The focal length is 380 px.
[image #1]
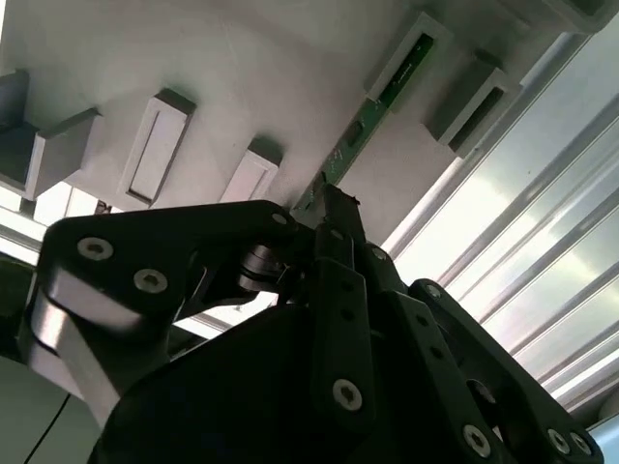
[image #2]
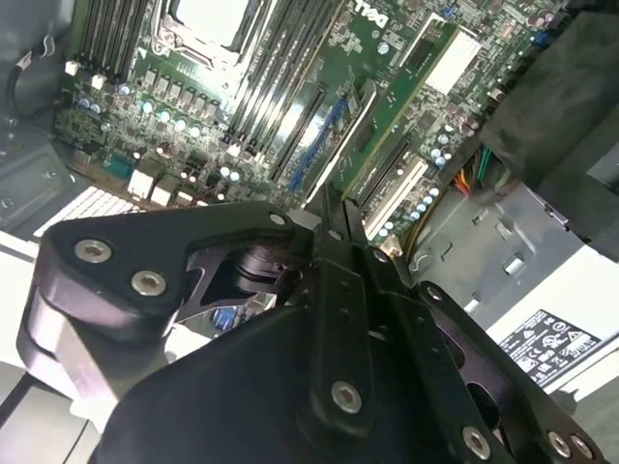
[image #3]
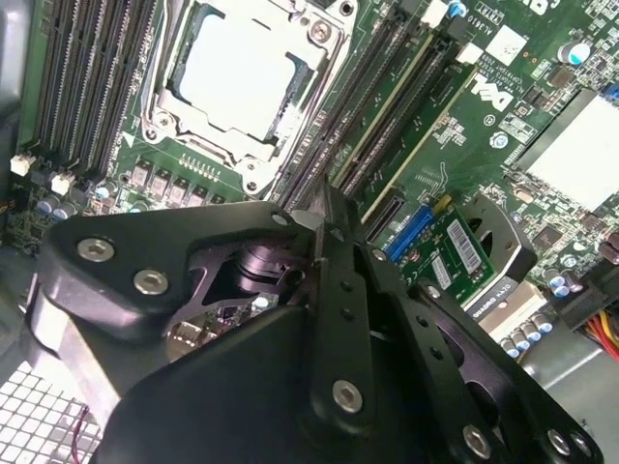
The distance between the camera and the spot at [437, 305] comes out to 117 millimeters.
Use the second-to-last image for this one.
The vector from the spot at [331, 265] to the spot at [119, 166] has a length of 297 millimeters.
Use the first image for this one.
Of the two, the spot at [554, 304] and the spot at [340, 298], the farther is the spot at [554, 304].
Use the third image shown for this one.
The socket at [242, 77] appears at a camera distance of 168 millimeters.
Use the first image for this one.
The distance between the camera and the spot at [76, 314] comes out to 71 millimeters.
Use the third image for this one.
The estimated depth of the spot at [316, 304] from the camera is 87 millimeters.
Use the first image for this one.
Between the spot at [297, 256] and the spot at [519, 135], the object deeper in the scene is the spot at [519, 135].
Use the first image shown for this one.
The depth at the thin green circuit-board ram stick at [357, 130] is 173 millimeters.
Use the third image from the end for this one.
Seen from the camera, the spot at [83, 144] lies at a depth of 188 millimeters.
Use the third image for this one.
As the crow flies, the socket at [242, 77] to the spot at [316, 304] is 121 millimeters.
